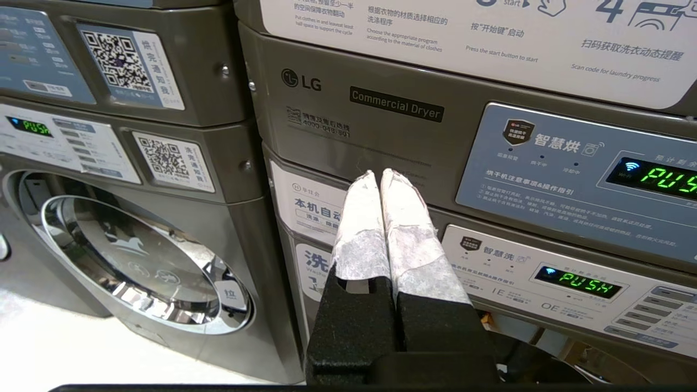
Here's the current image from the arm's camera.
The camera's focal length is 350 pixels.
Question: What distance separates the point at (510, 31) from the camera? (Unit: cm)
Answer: 21.4 centimetres.

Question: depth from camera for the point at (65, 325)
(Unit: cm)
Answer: 124.5 centimetres.

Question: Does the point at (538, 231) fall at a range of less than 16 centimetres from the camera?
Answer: No.

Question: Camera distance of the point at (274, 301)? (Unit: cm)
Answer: 73.7 centimetres.

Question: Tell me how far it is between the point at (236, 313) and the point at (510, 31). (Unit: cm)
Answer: 76.3 centimetres.

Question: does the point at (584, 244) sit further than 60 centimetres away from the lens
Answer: No.

